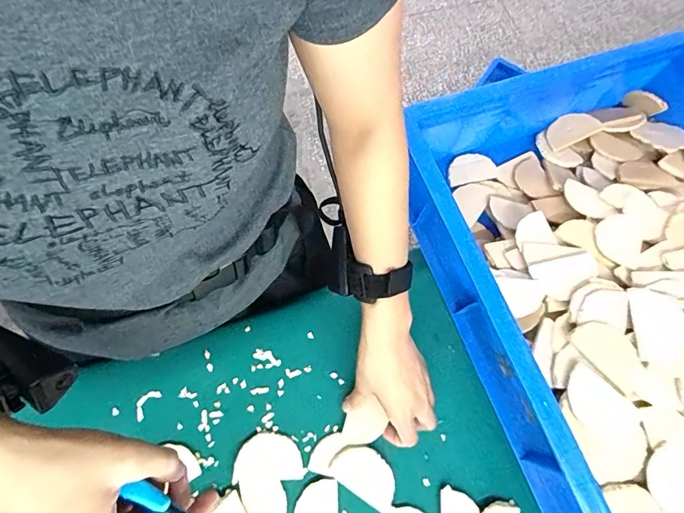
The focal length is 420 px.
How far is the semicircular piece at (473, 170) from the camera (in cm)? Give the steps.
Edges: (448, 178), (497, 167)
Real size ≈ 6.9 cm
Apparent size = √((497 − 448)² + (178 − 167)²) = 50 px
Distance = focal length × real size / apparent size = 420 × 6.9 / 50 = 58.0 cm
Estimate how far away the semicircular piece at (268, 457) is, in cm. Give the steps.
Edges: (232, 474), (306, 469)
Real size ≈ 7.7 cm
Apparent size = √((306 − 232)² + (474 − 469)²) = 74 px
Distance = focal length × real size / apparent size = 420 × 7.7 / 74 = 43.7 cm
